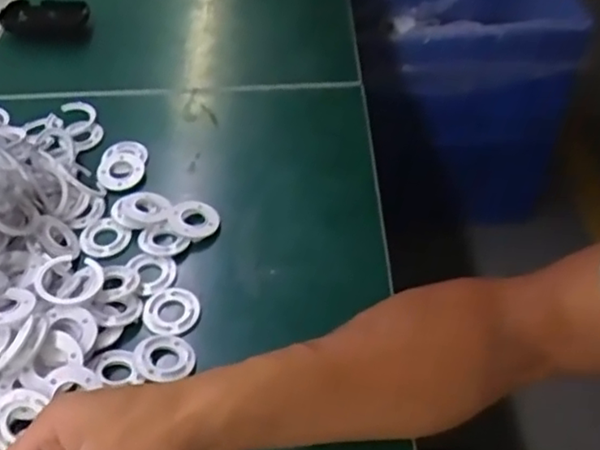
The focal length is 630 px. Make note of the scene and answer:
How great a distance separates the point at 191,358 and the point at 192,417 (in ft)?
0.436

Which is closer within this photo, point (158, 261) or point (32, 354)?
point (32, 354)

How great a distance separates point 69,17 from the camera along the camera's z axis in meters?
0.788

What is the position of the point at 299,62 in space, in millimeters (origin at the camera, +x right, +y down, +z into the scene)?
(-2, -300, 1174)

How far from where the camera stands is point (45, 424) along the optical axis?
13.01 inches

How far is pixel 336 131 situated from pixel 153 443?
0.394m

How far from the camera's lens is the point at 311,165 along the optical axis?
60.9 centimetres

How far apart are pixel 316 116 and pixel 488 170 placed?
2.681 ft

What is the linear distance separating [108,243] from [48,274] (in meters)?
0.077

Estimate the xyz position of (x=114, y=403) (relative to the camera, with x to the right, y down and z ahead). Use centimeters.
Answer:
(-10.0, 9.6, 33.7)

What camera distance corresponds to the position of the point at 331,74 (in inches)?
47.53

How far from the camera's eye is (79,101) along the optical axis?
657 mm

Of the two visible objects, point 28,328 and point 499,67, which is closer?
point 28,328

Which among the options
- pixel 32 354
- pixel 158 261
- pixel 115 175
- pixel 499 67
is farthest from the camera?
pixel 499 67

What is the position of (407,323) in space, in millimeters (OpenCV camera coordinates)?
(66, 61, 399)

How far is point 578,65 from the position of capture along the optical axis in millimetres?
1293

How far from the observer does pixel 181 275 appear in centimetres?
51.7

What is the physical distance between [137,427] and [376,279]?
0.218 metres

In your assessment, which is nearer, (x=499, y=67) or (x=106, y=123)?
(x=106, y=123)

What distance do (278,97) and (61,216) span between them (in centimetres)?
26.5

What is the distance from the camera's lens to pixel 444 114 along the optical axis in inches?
52.19

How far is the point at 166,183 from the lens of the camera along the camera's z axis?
1.979 feet

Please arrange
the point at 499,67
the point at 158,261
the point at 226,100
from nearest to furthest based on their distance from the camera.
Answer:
the point at 158,261, the point at 226,100, the point at 499,67
